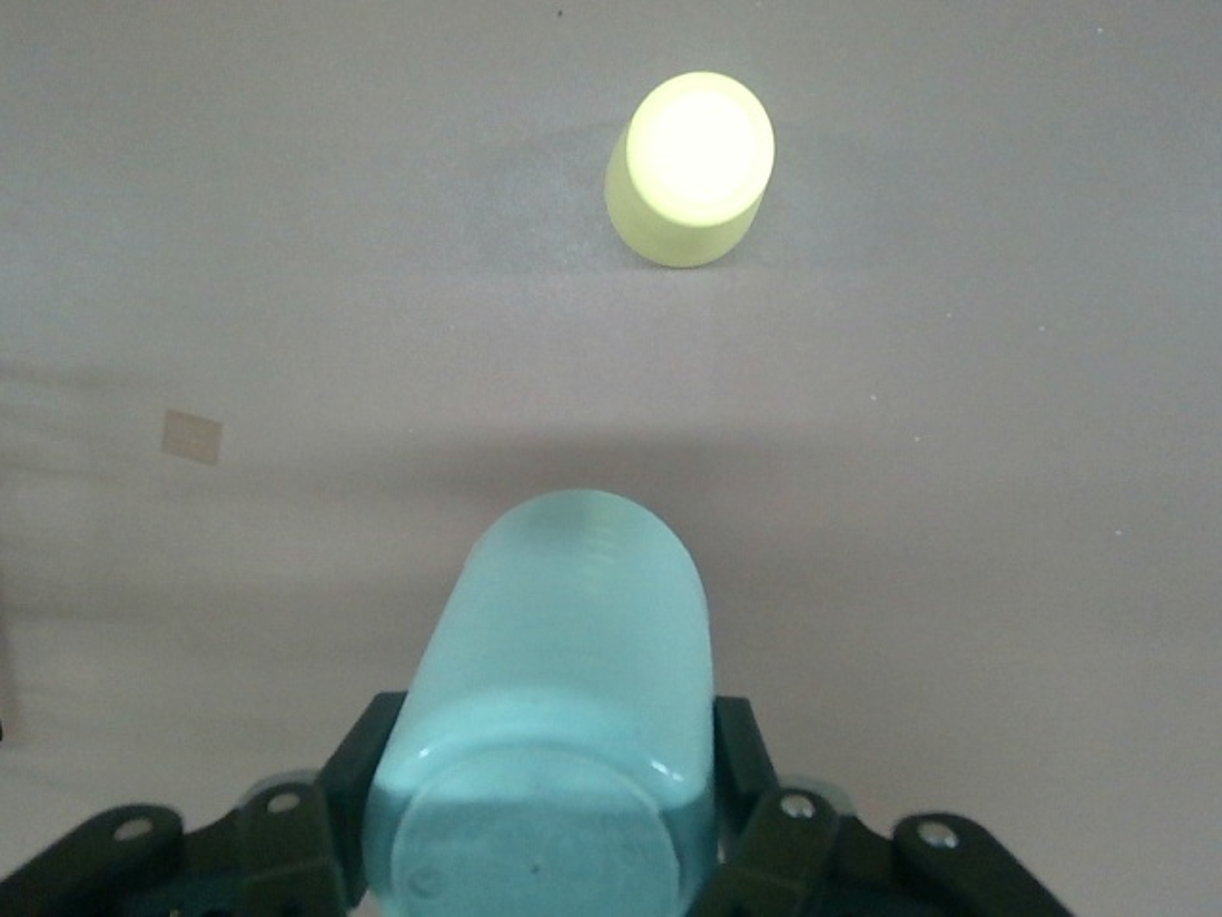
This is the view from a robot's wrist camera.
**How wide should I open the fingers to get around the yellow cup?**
about 0.058 metres

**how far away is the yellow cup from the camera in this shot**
about 0.282 metres

